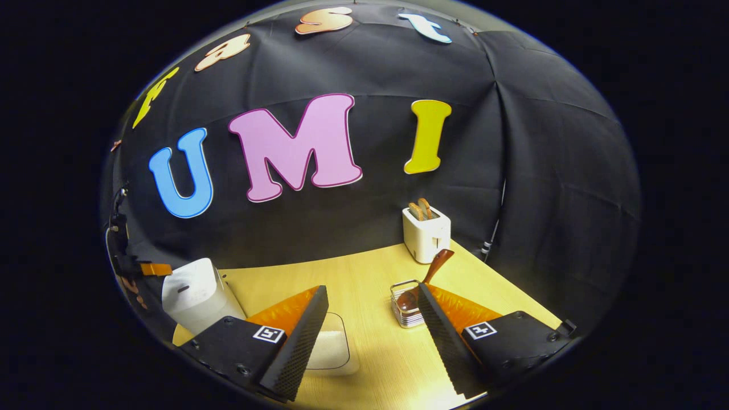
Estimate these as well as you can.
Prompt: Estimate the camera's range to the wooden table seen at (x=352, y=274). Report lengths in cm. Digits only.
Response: 60.1

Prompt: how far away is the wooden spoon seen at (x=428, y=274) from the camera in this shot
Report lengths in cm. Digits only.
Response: 38.1

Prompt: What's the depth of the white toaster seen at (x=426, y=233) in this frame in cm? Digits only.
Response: 55.0

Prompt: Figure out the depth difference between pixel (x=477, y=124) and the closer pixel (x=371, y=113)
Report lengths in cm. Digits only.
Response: 9.7

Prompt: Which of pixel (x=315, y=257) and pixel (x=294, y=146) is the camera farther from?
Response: pixel (x=315, y=257)

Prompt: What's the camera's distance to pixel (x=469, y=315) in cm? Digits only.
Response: 8.1

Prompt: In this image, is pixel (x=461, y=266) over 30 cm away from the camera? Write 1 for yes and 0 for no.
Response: 1

